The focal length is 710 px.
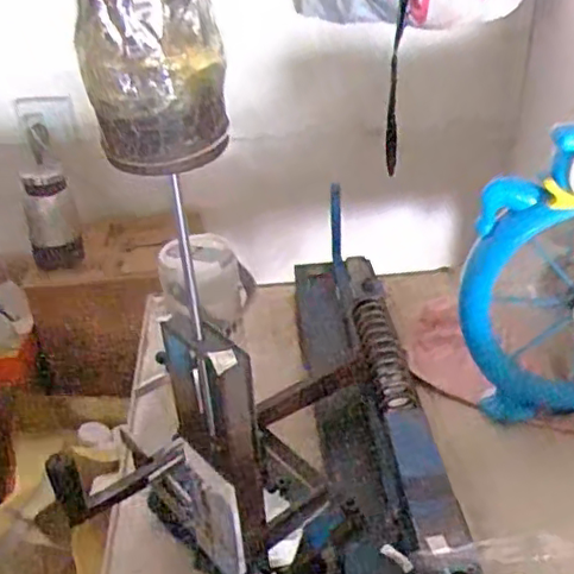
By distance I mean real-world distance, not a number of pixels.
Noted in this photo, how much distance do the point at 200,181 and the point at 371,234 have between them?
37.1 centimetres

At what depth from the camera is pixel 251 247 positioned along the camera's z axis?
144.4 centimetres

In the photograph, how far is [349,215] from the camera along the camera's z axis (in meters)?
1.380

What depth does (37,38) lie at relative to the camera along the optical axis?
0.919 meters

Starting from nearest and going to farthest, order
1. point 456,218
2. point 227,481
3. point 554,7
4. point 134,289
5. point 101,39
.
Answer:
1. point 101,39
2. point 227,481
3. point 554,7
4. point 134,289
5. point 456,218

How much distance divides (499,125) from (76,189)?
0.743 metres

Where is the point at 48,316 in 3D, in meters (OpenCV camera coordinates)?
(-0.414, 0.051, 1.238)

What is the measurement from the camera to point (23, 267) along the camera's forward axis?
4.083ft

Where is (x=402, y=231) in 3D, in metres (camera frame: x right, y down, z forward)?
(0.231, -0.112, 1.417)

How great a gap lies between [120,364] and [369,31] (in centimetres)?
68.6

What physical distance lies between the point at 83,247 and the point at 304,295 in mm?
501

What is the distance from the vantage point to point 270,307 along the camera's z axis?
86.2cm

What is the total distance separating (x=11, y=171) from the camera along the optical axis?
1164 millimetres

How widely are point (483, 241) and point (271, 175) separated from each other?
65.3cm

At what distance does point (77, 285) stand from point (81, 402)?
198 mm

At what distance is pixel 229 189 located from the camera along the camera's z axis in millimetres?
1296

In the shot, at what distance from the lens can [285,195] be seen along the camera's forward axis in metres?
1.318

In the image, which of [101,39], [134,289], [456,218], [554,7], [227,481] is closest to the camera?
[101,39]

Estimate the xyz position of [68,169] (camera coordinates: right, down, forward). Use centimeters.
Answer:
(-36.9, -19.9, 120.2)

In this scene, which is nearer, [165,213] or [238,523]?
[238,523]

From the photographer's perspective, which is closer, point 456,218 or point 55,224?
point 55,224

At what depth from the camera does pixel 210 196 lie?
1313mm

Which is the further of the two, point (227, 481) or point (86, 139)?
point (86, 139)
